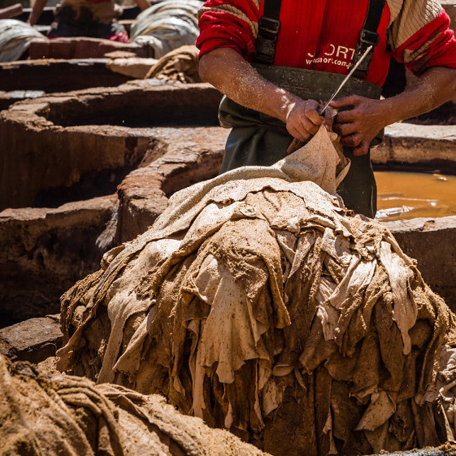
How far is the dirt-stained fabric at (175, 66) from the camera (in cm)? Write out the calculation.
Edge pixels: (144, 76), (199, 76)
Real span ≈ 34.9 cm
Apparent span = 199 - 144 = 55 px
Focal length ≈ 1150 px
Depth = focal length × real span / apparent span = 1150 × 34.9 / 55 = 729.7 cm
